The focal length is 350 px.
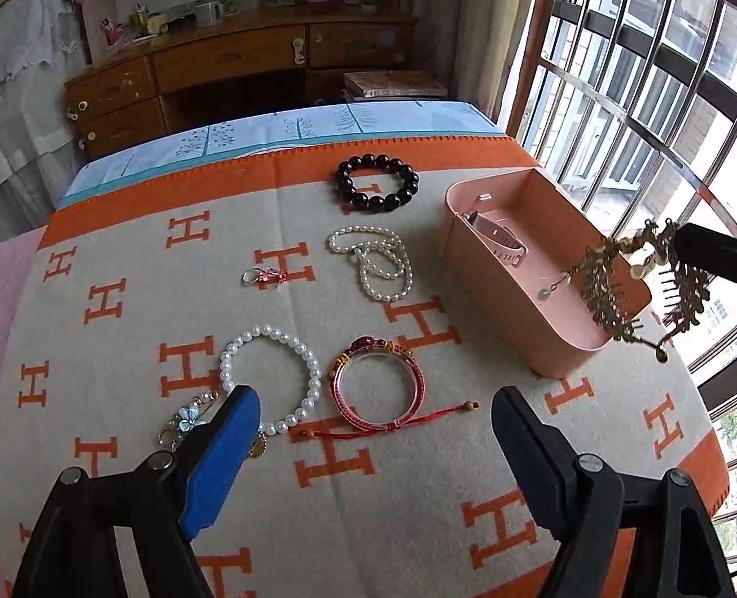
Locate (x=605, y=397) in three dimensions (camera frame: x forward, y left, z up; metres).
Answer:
(0.218, -0.186, -0.077)

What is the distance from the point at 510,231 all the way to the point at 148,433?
1.080 feet

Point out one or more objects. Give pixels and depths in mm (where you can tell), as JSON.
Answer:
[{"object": "red bangle", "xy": [378, 390]}, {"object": "small red clip", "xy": [266, 275], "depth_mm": 269}, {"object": "barred window", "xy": [683, 86]}, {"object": "blue flower brooch", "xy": [187, 419], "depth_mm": 184}, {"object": "black bead bracelet", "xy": [378, 182]}, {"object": "pearl necklace", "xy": [376, 265]}]

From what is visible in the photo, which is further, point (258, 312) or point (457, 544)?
point (258, 312)

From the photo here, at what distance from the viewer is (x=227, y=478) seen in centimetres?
8.2

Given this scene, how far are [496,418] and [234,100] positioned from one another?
131.8cm

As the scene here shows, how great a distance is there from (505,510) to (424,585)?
6.8 cm

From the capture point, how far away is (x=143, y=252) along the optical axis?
11.15 inches

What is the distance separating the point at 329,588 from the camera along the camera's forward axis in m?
0.145

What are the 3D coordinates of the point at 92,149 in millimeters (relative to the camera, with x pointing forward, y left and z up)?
(859, 984, 533)

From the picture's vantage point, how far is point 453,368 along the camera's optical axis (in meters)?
0.232

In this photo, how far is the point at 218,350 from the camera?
23.1 cm

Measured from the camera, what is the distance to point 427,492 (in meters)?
0.182

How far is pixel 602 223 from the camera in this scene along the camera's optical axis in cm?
139.3

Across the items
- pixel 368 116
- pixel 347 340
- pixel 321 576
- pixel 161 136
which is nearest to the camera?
pixel 321 576

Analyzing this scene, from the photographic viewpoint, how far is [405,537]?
166 mm

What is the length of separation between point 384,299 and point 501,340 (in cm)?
9.5

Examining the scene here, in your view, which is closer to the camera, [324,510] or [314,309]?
[324,510]
